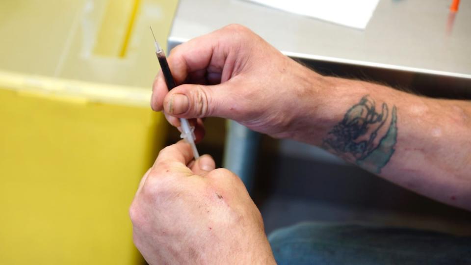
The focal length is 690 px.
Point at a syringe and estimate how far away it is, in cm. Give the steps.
Location: (170, 86)
Endpoints: (150, 27), (197, 158)
Size in pixels = sqrt((197 - 150)^2 + (158 - 27)^2) = 139 px
Real size ≈ 11.0 cm
Distance = focal length * real size / size in pixels = 690 * 11.0 / 139 = 54.6 cm
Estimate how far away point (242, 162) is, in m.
0.780
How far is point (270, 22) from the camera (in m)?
0.621
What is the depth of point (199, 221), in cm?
49.5
